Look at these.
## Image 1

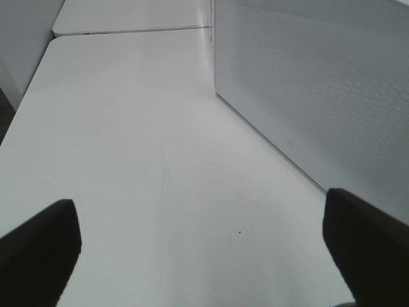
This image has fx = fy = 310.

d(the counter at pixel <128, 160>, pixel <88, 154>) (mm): 64
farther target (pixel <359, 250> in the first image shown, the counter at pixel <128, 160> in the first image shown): counter at pixel <128, 160> in the first image shown
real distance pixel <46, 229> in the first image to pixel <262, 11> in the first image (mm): 344
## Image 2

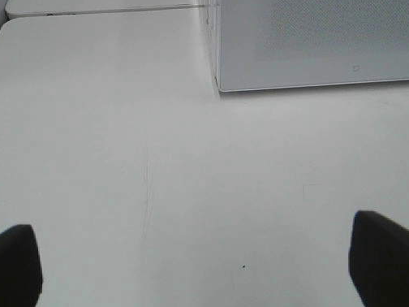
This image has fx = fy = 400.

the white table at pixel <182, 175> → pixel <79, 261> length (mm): 145
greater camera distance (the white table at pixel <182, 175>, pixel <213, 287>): white table at pixel <182, 175>
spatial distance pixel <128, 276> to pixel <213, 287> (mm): 82
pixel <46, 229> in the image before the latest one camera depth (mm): 97
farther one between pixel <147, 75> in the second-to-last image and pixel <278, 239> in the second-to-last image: pixel <147, 75> in the second-to-last image
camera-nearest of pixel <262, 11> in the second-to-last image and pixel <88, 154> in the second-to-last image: pixel <262, 11> in the second-to-last image
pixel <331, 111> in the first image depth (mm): 342
